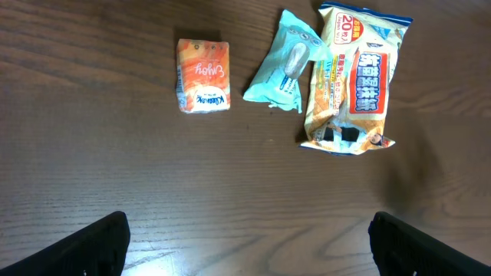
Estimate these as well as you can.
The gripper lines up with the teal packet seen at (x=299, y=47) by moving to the right.
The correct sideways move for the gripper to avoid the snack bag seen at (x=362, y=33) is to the left.
